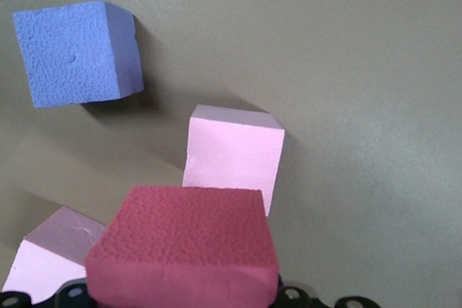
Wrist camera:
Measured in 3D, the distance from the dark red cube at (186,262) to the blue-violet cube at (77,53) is 159 millimeters.
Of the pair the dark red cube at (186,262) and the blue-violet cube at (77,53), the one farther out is the blue-violet cube.
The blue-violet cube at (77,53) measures 78 millimeters across.
